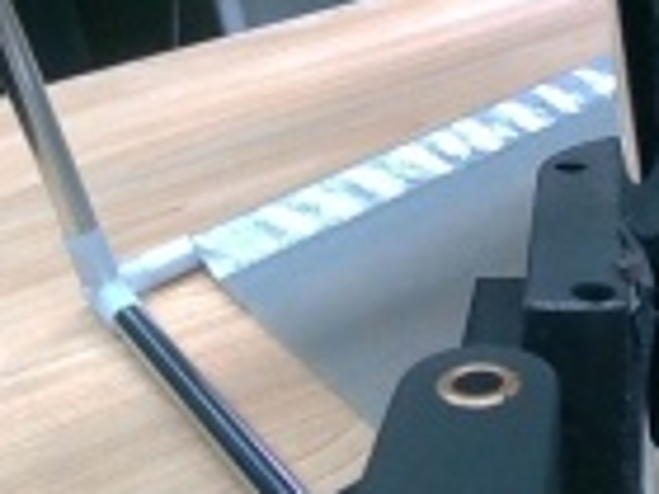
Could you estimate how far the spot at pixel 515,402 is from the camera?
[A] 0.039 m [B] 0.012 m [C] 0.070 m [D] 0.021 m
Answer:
C
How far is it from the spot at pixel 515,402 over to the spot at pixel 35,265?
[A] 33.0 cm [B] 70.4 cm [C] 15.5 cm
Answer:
A
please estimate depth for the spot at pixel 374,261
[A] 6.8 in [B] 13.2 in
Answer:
B
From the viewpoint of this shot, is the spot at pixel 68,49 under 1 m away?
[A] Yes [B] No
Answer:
B
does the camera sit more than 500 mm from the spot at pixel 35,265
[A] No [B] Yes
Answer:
A
